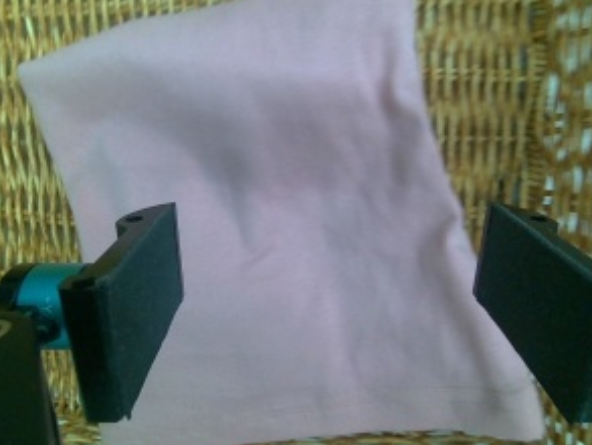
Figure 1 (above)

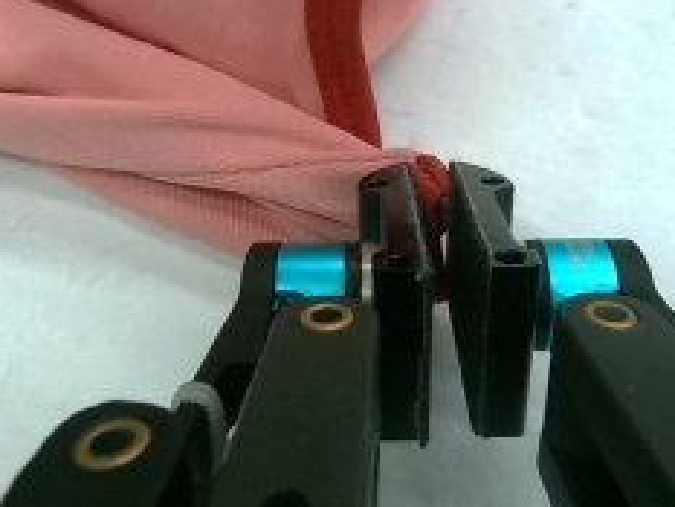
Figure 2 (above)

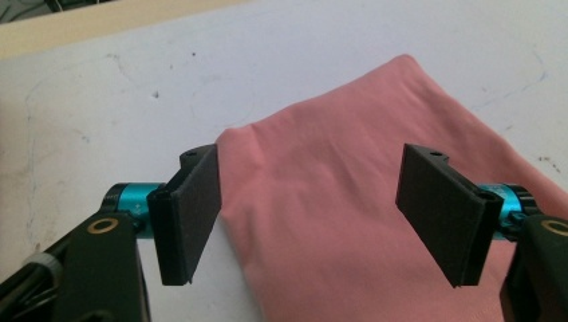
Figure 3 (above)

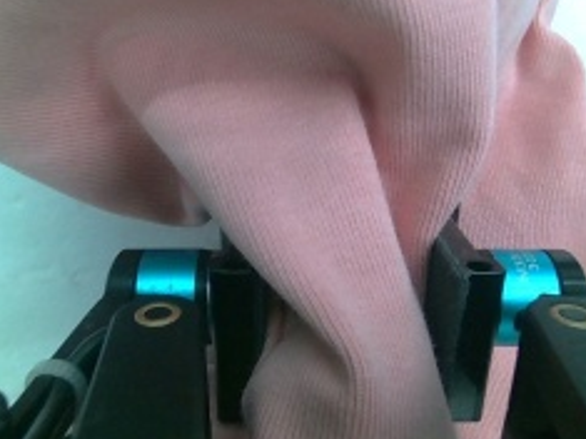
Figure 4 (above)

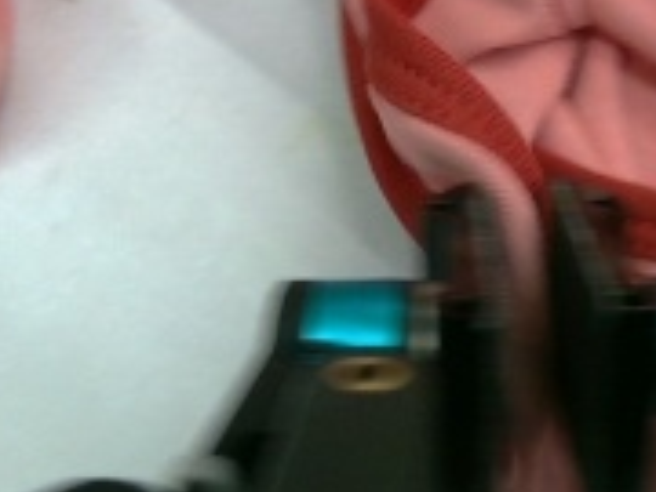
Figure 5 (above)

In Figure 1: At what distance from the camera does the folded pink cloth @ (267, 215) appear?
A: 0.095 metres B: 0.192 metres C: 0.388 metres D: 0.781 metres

B

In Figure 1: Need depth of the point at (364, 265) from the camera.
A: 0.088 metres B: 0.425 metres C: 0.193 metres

C

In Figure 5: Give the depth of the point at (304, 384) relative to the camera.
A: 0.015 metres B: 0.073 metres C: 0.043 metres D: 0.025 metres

B

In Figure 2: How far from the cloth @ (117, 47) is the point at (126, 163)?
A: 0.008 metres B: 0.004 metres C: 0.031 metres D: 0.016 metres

C

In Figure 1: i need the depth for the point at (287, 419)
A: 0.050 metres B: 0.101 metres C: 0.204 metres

C

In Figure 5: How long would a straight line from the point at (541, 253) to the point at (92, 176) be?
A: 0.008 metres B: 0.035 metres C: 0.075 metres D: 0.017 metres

C

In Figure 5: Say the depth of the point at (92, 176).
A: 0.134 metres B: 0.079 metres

A

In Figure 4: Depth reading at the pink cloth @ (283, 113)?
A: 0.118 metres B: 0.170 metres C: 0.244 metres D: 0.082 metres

D

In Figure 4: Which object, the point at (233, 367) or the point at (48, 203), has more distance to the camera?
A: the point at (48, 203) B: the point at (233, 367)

A

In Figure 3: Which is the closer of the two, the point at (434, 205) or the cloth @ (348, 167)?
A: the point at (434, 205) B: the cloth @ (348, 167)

A

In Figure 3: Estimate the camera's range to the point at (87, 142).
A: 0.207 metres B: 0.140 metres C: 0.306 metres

A

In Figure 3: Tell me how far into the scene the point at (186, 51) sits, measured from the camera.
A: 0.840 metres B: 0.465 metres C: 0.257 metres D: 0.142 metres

C

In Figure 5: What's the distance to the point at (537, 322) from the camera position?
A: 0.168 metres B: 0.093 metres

B

